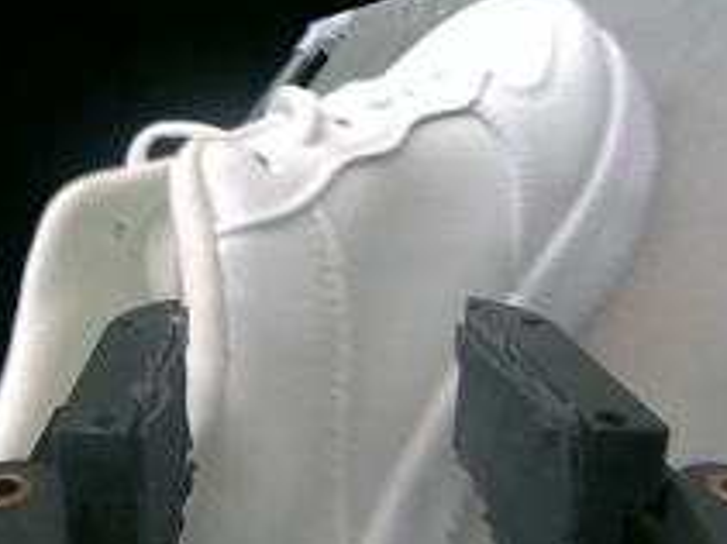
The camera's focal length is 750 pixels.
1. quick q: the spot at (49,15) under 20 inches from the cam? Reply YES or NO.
NO
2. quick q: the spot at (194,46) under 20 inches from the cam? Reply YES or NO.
NO
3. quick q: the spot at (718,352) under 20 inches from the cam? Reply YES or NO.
YES
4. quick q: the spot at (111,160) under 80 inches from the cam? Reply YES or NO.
YES
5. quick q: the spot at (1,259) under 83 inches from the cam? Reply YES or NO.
YES
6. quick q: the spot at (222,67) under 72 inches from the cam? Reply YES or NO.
YES
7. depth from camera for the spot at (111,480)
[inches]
About 2.8 inches
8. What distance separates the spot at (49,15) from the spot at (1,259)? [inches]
About 15.7 inches
